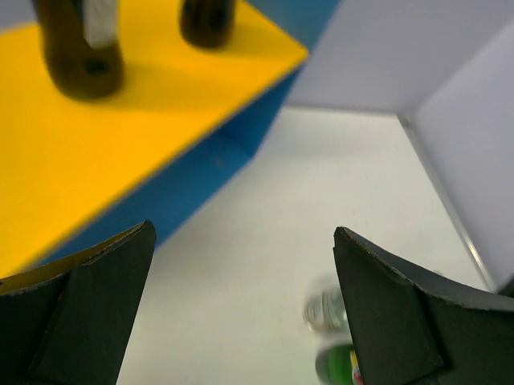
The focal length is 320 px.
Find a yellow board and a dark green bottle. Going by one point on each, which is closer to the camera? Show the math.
Yellow board: at (74, 156), depth: about 26.1 cm
Dark green bottle: at (207, 20), depth: about 34.8 cm
Comparison: 26.1 < 34.8
Answer: yellow board
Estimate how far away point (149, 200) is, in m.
0.55
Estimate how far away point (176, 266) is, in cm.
51.6
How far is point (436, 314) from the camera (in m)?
0.07
